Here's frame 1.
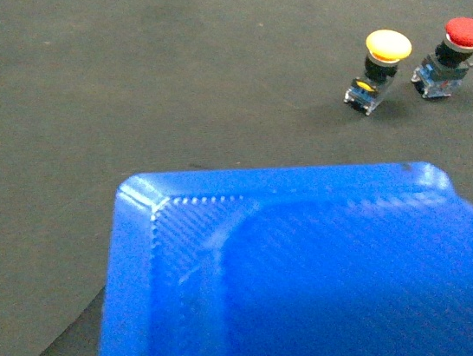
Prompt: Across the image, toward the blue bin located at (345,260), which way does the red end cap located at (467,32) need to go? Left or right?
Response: left

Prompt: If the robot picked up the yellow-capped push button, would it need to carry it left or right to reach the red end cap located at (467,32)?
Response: right

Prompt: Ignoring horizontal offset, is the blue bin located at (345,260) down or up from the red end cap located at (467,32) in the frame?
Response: down

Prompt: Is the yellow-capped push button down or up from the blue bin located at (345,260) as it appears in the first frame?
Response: up

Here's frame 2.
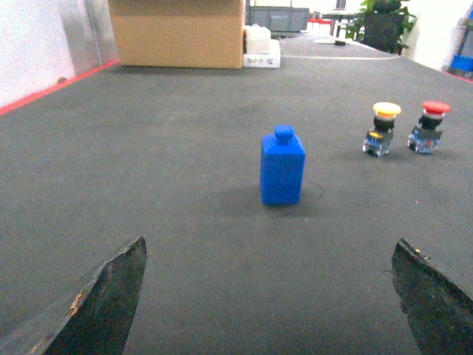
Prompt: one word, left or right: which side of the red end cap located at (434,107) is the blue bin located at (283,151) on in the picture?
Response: left

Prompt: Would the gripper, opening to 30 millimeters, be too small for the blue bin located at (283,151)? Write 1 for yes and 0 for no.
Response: 1

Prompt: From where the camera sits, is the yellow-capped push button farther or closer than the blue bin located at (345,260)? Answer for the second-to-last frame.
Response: farther

